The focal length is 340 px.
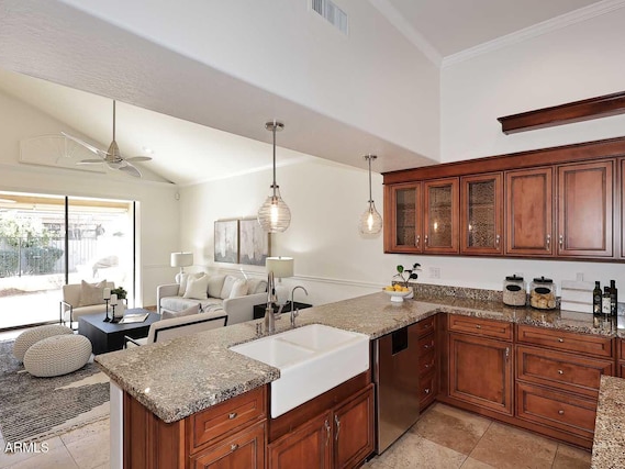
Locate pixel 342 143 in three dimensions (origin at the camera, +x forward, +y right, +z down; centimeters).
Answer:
(272, 24, -73)

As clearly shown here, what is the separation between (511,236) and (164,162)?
683 centimetres

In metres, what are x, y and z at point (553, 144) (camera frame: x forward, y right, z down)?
(2.91, 2.09, -0.78)

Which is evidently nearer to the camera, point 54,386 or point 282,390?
point 282,390

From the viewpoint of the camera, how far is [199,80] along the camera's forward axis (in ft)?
5.49

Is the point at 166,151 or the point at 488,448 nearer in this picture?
the point at 488,448

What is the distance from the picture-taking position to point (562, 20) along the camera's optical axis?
279 cm

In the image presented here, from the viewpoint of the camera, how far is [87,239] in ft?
23.6

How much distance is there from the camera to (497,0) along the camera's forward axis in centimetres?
257

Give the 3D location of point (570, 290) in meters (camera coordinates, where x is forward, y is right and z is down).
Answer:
(2.86, 2.21, 0.48)

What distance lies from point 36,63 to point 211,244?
6.34 meters

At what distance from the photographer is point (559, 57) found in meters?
2.86

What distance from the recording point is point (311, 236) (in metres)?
5.46

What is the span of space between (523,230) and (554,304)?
2.29 feet

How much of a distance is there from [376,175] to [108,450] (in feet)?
12.7

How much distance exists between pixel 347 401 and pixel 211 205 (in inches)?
248

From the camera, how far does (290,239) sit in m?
5.85

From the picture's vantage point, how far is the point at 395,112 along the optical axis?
2749 mm

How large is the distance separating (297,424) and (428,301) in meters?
2.06

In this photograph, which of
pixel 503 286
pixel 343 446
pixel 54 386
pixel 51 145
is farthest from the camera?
pixel 51 145

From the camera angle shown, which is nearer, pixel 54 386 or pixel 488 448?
pixel 488 448

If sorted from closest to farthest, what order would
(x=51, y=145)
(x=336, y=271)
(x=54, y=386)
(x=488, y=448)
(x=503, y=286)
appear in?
(x=488, y=448) < (x=503, y=286) < (x=54, y=386) < (x=336, y=271) < (x=51, y=145)

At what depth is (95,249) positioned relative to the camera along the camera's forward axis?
7.29m
